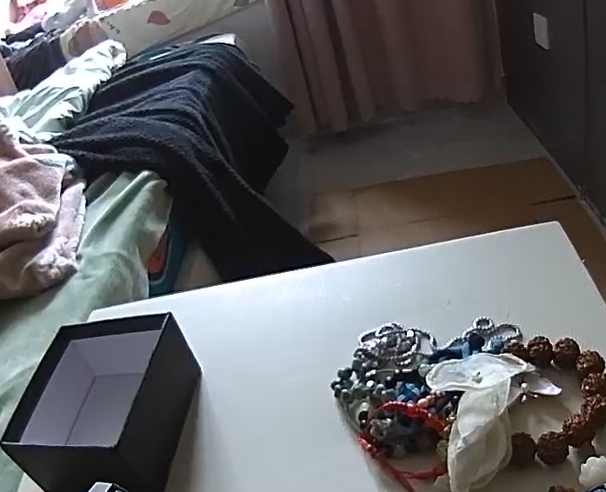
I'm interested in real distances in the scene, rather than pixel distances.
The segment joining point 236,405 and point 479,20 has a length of 1.52 metres.
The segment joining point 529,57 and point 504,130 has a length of 0.26 metres.
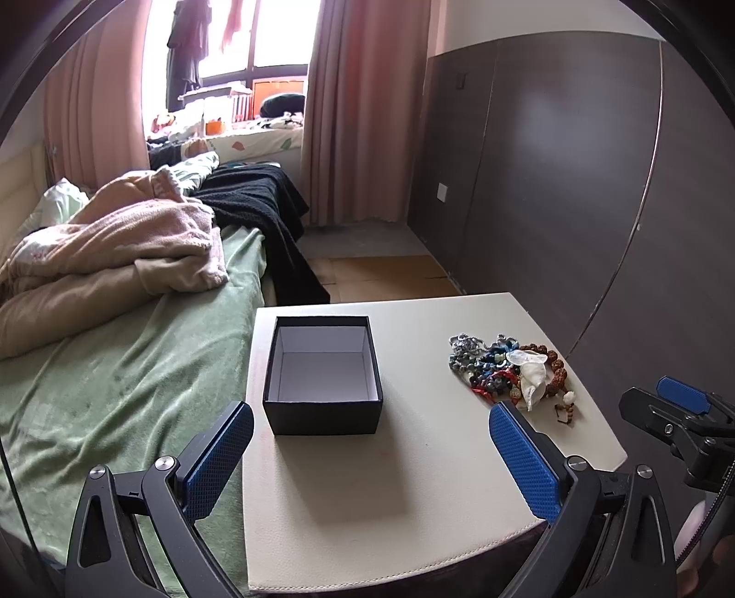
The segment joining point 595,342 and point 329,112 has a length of 1.50 metres.
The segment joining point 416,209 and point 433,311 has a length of 1.38 metres.
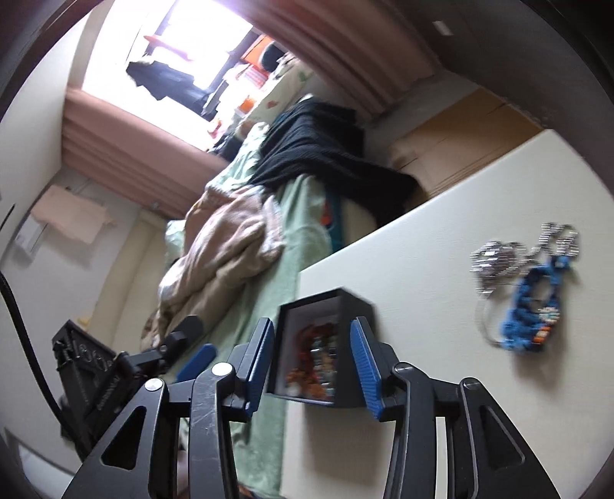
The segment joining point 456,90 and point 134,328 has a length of 2.82 metres.
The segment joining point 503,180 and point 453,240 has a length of 0.09 metres.
